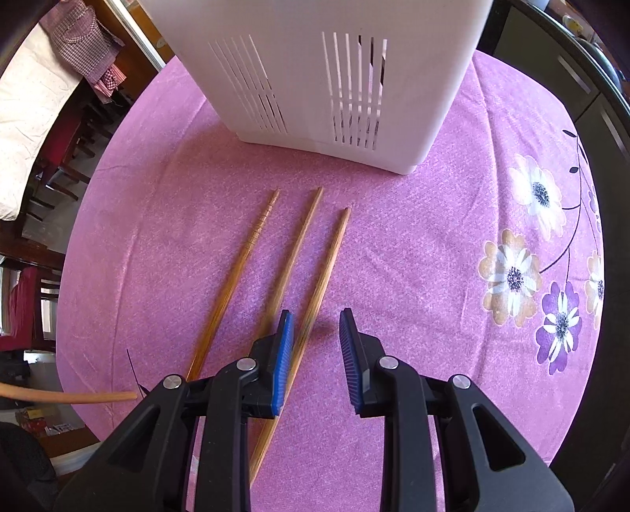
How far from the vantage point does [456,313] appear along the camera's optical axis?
123 mm

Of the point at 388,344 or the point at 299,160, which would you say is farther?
the point at 299,160

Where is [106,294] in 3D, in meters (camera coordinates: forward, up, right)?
(0.160, -0.031, -0.189)

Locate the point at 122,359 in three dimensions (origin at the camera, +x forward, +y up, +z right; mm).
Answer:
(146, -85, -162)

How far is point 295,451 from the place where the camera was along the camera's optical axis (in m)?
0.119

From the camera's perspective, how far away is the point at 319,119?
0.374 feet

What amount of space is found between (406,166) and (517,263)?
0.103 m

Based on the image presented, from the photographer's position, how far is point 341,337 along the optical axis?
0.111 meters

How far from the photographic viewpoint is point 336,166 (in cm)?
15.0

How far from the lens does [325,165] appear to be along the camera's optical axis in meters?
0.151

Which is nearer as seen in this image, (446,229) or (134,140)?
(446,229)

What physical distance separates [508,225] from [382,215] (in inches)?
3.70

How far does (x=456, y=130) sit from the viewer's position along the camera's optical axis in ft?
0.476

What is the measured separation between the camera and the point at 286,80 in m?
0.089

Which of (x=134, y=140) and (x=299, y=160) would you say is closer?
(x=299, y=160)

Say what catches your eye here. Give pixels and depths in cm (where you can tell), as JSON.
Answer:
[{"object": "held chopstick", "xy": [79, 396]}, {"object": "holder", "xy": [315, 79], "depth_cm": 8.4}]

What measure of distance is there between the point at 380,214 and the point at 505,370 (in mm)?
136

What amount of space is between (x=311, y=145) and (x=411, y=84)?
0.271 feet
